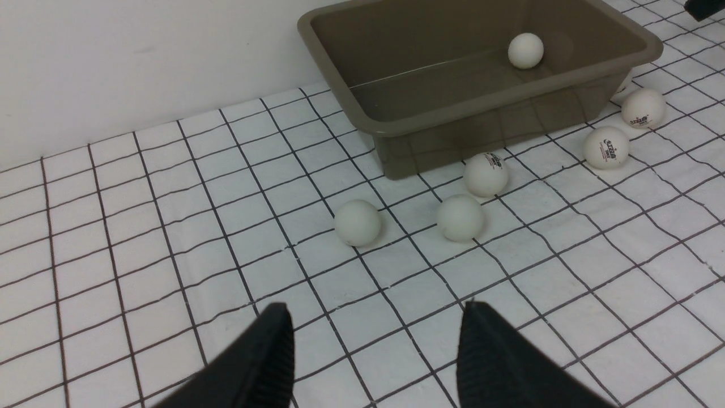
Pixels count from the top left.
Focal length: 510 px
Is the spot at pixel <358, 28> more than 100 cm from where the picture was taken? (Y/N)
N
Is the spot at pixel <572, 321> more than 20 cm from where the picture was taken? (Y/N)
Y
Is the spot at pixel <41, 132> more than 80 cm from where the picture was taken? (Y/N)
N
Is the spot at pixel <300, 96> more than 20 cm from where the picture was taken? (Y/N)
Y
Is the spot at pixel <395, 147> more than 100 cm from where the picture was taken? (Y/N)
N
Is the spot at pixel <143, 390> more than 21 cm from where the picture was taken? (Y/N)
Y
